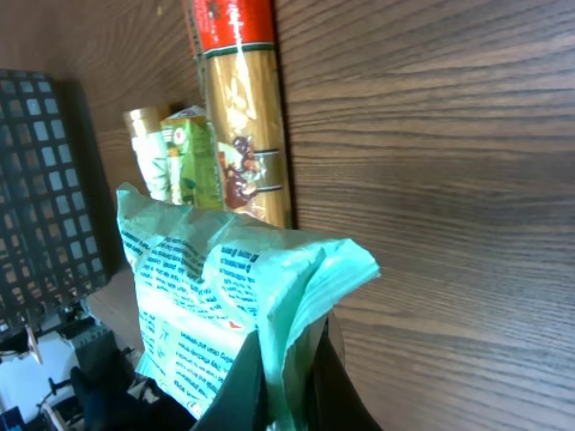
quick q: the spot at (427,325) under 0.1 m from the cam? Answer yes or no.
No
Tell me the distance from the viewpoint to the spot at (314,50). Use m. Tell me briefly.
0.269 m, roughly.
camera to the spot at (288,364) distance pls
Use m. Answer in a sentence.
Its depth is about 0.068 m.
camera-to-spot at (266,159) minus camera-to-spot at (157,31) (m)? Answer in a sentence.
Depth difference is -0.105 m.
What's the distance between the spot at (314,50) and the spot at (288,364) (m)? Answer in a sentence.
It's about 0.246 m.
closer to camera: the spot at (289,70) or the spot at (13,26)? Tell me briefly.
the spot at (289,70)
